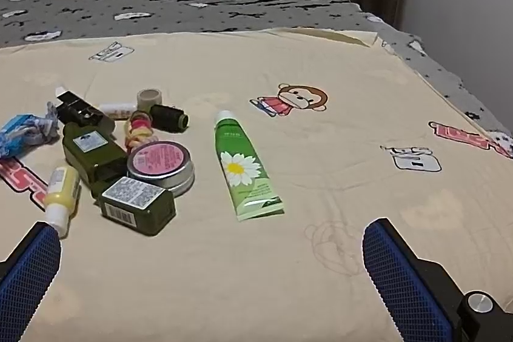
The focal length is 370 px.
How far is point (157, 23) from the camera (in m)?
0.82
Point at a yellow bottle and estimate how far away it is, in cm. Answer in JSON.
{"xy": [62, 194], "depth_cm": 32.5}
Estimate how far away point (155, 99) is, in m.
0.48
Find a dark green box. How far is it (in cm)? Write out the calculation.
Pixel: (137, 200)
Edge pixels: (104, 191), (171, 219)
Size in the image = sqrt((171 - 104)**2 + (219 - 191)**2) = 73 px
True size ~ 6.6 cm
Distance from the camera = focal length * true size / size in the image = 370 * 6.6 / 73 = 33.5 cm
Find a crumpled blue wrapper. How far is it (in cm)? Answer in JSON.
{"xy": [19, 136], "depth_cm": 40.3}
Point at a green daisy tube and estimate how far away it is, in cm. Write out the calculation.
Pixel: (247, 170)
Edge pixels: (222, 172), (261, 160)
Size in the image = sqrt((261 - 222)**2 + (172 - 160)**2) = 41 px
True size ~ 4.4 cm
Distance from the camera = focal length * true size / size in the image = 370 * 4.4 / 41 = 39.7 cm
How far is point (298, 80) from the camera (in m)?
0.59
